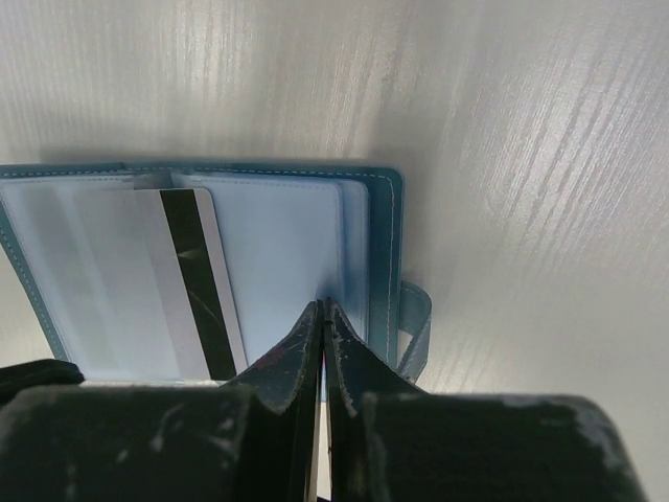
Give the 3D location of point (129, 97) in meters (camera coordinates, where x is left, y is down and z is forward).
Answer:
(0.072, -0.055, 0.142)

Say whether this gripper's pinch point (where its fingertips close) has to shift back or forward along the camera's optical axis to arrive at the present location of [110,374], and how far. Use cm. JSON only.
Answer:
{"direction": "forward", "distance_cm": 3.7}

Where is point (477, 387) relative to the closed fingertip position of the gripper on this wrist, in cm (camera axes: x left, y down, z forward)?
(-5.9, 3.1, 0.9)

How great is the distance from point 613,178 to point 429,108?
2.19 inches

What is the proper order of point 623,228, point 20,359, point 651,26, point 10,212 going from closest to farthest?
1. point 651,26
2. point 623,228
3. point 10,212
4. point 20,359

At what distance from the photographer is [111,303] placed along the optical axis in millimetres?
166

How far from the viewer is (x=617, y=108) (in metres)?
0.107

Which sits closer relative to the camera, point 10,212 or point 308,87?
point 308,87

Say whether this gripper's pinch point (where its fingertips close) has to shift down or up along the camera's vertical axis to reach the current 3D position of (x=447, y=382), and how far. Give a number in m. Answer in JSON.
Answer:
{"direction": "down", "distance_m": 0.030}

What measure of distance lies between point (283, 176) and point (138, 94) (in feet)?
0.194

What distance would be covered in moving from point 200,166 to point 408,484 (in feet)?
0.450

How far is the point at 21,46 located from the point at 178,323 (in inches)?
4.51

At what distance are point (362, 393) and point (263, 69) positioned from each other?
10.2 centimetres

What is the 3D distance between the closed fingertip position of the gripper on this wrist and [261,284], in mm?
25

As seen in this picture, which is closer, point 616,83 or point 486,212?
point 616,83

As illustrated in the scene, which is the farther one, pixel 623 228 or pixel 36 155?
pixel 36 155

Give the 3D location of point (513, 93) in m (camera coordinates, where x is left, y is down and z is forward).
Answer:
(-0.049, -0.044, 0.112)

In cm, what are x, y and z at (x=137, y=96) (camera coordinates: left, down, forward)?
(6.8, -5.5, 14.1)

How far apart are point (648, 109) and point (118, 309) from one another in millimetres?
191

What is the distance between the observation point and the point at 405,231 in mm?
138

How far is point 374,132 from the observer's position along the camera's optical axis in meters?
0.126

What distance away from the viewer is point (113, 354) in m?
0.179

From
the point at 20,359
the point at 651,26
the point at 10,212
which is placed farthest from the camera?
the point at 20,359

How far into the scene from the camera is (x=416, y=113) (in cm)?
12.1

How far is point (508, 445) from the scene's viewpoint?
31 millimetres

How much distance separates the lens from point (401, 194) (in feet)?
0.430

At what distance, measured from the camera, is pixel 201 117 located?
0.454 feet
